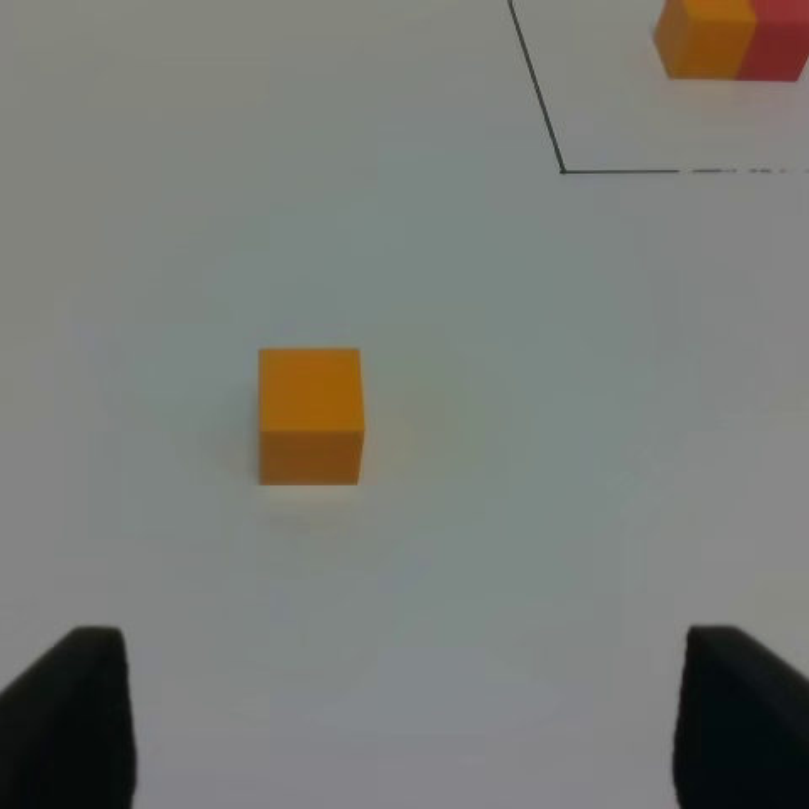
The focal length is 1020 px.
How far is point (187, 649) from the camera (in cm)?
35.4
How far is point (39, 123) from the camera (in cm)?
51.3
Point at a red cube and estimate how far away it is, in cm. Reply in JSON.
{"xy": [784, 41], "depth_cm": 57.9}
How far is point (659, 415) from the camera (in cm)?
43.7
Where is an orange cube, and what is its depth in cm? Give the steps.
Location: (312, 428)
Edge pixels: (310, 349), (310, 484)
Apparent span = 484 - 349 = 135 px
True span ~ 5.3 cm
Depth = focal length * true span / apparent span = 1020 * 5.3 / 135 = 40.0 cm
